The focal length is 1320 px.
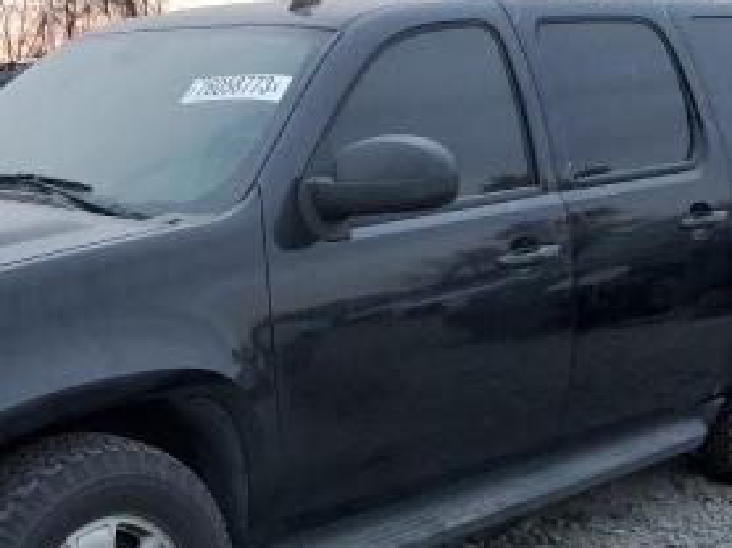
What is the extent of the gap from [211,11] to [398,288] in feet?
4.20

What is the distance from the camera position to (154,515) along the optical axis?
3.05 meters

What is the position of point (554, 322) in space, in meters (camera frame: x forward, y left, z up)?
(4.09, -0.56, -0.15)

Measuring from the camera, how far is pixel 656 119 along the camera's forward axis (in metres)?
4.66

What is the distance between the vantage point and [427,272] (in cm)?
369

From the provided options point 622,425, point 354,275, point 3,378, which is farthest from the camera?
point 622,425

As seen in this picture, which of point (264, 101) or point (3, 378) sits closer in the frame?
point (3, 378)

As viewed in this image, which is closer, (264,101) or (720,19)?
(264,101)

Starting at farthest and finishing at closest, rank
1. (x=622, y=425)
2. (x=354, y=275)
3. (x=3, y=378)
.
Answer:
(x=622, y=425), (x=354, y=275), (x=3, y=378)

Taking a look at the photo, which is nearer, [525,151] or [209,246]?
[209,246]

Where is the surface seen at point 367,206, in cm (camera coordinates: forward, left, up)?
(338, 0, 17)

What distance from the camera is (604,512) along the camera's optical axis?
5042 mm

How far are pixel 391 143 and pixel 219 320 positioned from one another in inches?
24.5

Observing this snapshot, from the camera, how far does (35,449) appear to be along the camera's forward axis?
2.92m

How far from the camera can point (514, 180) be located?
13.3 feet

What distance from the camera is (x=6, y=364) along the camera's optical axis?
2.78m

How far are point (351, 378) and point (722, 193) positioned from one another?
188cm

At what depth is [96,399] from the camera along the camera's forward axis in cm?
295

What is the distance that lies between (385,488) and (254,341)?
709 mm

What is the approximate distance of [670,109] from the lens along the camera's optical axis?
4.74 m

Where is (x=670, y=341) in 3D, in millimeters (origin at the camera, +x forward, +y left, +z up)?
(4613, -1022, -234)

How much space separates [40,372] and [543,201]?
1819 millimetres

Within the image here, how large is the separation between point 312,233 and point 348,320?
0.83 feet
